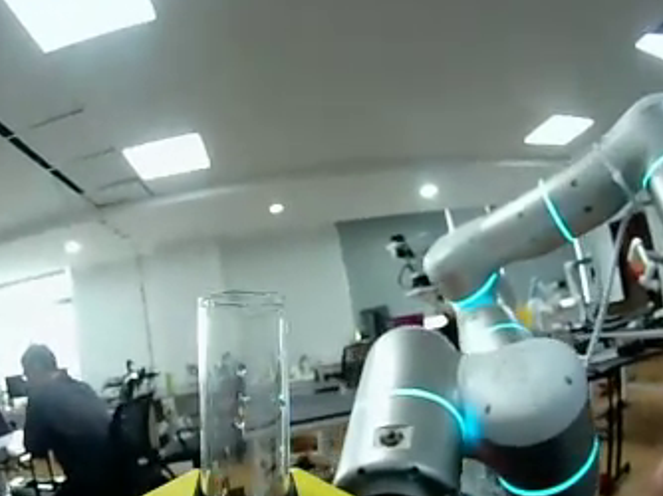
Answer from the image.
How much farther off is the spot at pixel <126, 356> than the spot at pixel <44, 110>?
Something like 8.6 feet.
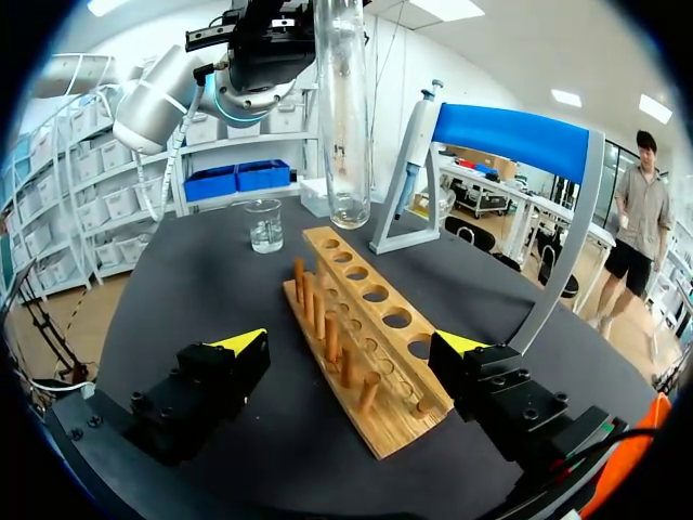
How much farther off is the spot at pixel <456, 147> than the spot at pixel <380, 386>?
Something like 8.8 feet.
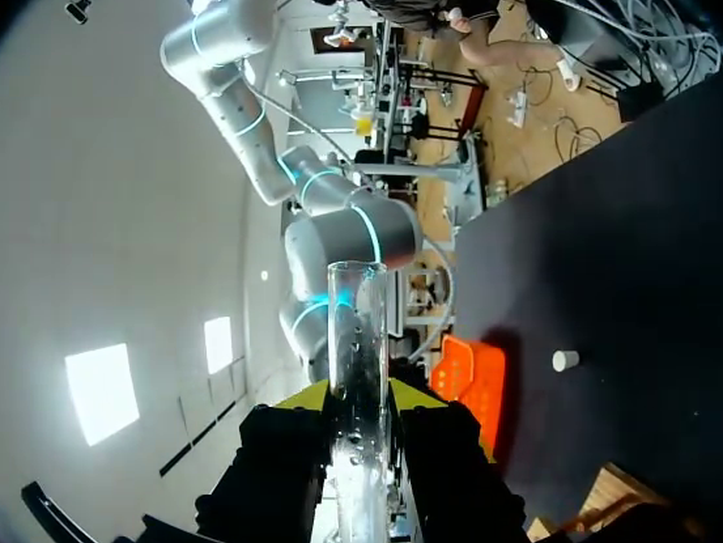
How much farther off is the spot at pixel <269, 342> than the spot at pixel <377, 253>?
Something like 13.9 feet.
